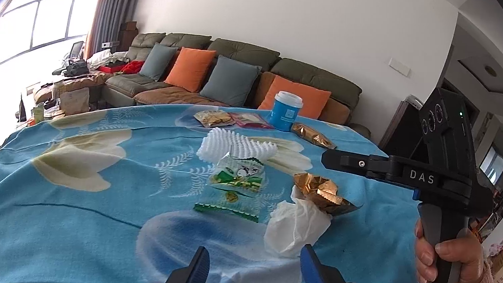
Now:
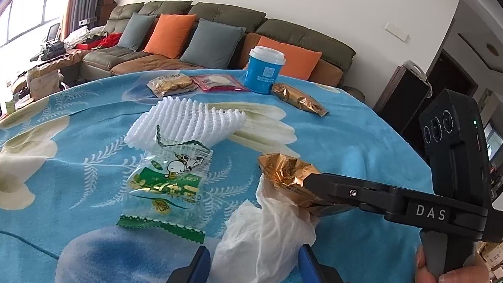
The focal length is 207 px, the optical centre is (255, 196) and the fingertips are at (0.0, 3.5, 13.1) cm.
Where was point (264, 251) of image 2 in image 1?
[298, 224]
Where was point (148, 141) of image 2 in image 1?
[216, 156]
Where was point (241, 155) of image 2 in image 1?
[274, 175]
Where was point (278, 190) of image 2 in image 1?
[305, 196]
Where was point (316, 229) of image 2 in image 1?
[331, 220]
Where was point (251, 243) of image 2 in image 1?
[290, 219]
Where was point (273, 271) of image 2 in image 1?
[304, 238]
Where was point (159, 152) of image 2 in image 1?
[230, 162]
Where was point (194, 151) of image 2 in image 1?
[251, 165]
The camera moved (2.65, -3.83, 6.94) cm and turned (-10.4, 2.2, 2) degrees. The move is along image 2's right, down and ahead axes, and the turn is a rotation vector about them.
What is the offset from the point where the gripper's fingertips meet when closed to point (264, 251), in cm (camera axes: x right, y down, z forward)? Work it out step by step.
Match in image 1: (298, 224)
Lens distortion: small
Without the rotation = (298, 224) rotated by (10.4, -2.2, -2) degrees = (290, 185)
Parallax in y = 185 - 251 = -66 px
Pixels from centre = 185 - 196 = -11 px
Depth = (focal length · move down - pixels from centre · move ahead) / parallax = (207 · (-3.83) - (-11) · 6.94) / (-66) = (-792.81 - (-76.34)) / (-66) = -716.47 / (-66) = 10.9 cm
Right of the camera = (x - centre x) · depth / focal length = (264 - 255) · 10.9 / 207 = 0.5 cm
Down from the camera = (y - centre y) · depth / focal length = (251 - 196) · 10.9 / 207 = 2.9 cm
From the fingertips = (right, down, depth) - fingertips = (0.5, 2.9, 10.9) - (0.0, 3.5, 13.1) = (0.5, -0.6, -2.2) cm
Between the fingers? maybe
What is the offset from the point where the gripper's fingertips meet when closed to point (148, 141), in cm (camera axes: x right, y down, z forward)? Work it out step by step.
Match in image 1: (216, 156)
Lens distortion: too large to triangulate
Estimated depth ≈ 13.2 cm
Right of the camera ≈ -7.8 cm
Down from the camera ≈ -3.9 cm
From the fingertips = (right, down, depth) - fingertips = (-7.8, -3.9, 13.2) - (0.0, 3.5, 13.1) = (-7.8, -7.4, 0.1) cm
Between the fingers? no
